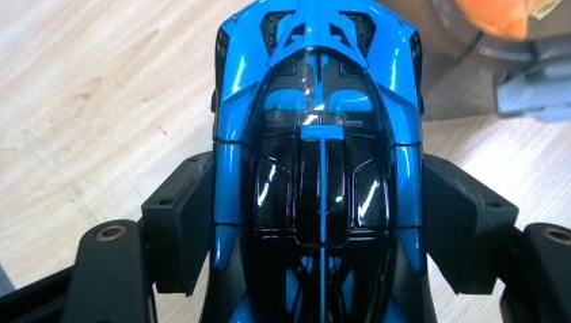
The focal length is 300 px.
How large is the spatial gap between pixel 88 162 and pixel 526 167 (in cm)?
37.2

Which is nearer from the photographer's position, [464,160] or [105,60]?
[464,160]

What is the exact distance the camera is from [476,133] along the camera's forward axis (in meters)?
0.24

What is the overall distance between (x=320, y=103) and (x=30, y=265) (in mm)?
296

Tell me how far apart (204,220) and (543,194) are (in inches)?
10.56

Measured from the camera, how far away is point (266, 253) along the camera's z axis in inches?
3.11

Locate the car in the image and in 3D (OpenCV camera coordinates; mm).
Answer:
[318,155], at (9, -2, 80)

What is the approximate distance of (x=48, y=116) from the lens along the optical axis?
278mm

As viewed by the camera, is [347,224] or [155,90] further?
[155,90]

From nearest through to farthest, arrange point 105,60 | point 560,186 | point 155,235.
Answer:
1. point 155,235
2. point 560,186
3. point 105,60

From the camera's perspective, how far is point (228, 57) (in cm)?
9.0

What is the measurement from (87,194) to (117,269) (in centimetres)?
24.7

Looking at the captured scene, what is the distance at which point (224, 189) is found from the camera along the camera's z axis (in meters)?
0.08

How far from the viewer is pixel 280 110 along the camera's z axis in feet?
0.28

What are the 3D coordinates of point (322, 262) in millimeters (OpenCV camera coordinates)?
(10, 26, 77)

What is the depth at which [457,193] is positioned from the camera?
74 mm

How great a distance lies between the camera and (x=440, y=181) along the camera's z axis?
0.266ft

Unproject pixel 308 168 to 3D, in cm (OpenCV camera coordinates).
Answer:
(0.6, 0.2, 8.0)
